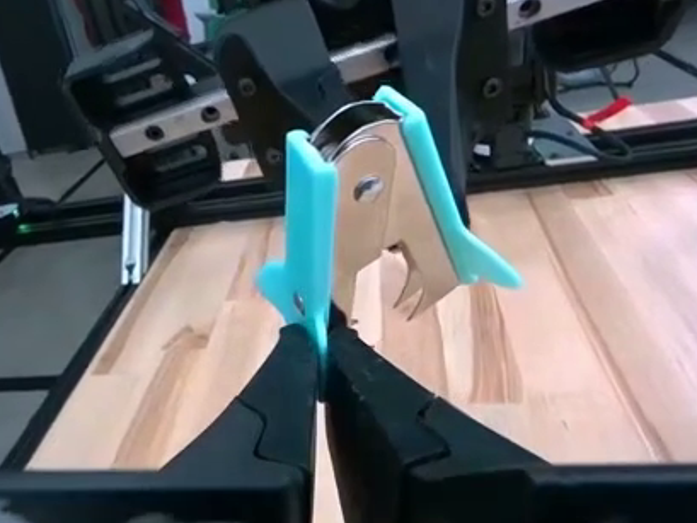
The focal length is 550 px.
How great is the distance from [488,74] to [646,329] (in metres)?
0.28

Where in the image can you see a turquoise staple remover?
(331, 200)

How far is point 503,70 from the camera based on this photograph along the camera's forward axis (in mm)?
169

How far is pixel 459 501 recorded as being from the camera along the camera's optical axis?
0.05 m

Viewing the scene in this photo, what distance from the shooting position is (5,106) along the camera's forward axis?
3356 millimetres

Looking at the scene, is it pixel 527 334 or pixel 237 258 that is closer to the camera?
pixel 527 334

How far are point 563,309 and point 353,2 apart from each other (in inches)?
12.07

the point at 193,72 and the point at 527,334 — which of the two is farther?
the point at 527,334

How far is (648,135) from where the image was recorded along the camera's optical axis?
0.59m

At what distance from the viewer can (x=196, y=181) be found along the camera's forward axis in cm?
20.1

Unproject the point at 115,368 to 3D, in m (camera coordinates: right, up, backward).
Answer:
(-0.185, -0.085, -0.419)

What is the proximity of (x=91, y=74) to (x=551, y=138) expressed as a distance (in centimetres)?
51.8

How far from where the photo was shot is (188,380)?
397 millimetres

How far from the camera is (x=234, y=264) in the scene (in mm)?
533

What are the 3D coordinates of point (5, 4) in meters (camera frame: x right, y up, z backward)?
(-2.062, 1.559, -3.093)

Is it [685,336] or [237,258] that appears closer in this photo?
[685,336]

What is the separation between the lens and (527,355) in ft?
1.24

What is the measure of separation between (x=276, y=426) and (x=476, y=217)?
496mm
